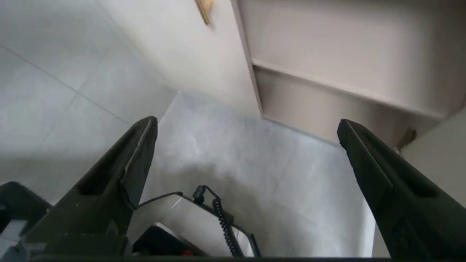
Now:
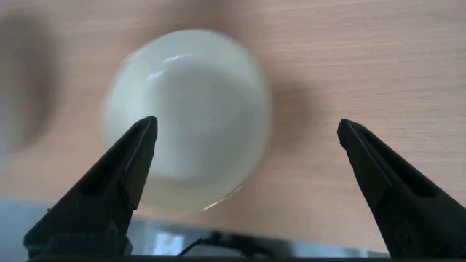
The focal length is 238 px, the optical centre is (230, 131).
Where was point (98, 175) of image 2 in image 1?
on the gripper
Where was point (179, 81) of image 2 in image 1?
out of view
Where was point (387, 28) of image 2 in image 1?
out of view
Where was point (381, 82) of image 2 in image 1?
out of view
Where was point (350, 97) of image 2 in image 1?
out of view
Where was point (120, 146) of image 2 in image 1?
on the gripper
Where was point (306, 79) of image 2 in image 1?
out of view
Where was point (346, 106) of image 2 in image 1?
out of view
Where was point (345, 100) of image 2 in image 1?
out of view
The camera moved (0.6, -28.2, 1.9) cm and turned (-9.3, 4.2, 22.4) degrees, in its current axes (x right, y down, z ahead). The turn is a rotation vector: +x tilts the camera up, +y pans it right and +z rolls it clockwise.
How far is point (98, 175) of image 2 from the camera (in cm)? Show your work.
Same point in image 1: it moves with the camera, so can't triangulate
Estimated depth ≈ 8.0 cm
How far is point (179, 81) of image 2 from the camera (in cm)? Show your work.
Same point in image 1: out of view, so can't triangulate
Estimated depth ≈ 22.6 cm
